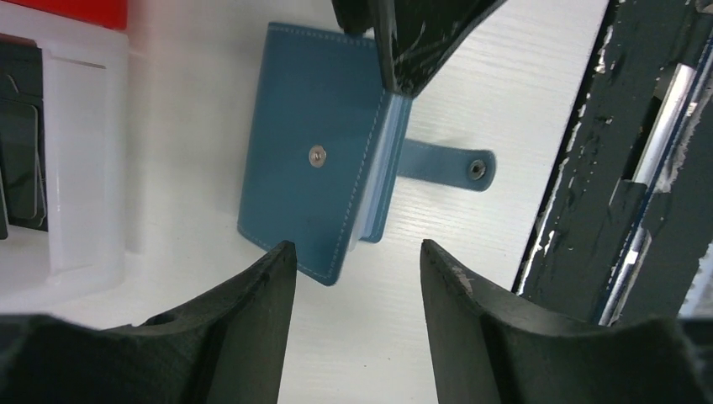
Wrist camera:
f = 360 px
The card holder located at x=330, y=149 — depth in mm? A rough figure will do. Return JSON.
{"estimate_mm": 153}

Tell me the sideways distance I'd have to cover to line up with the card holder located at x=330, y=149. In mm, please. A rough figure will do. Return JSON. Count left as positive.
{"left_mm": 11}

